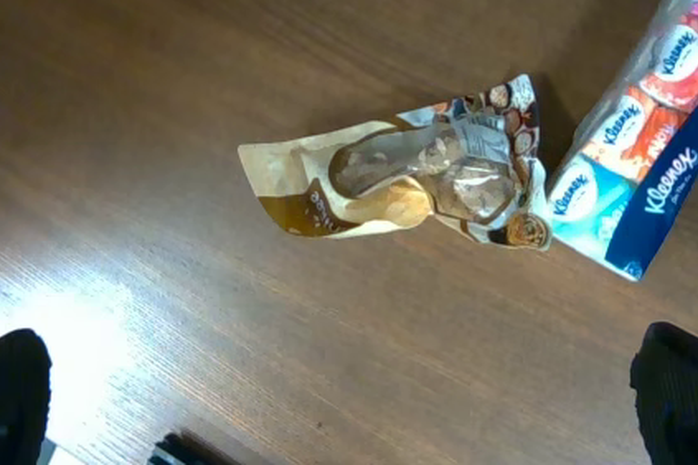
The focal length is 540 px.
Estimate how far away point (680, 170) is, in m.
0.322
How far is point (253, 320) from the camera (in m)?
0.425
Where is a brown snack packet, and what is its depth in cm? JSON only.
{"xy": [355, 182], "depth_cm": 37.8}
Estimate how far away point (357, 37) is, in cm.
43.2
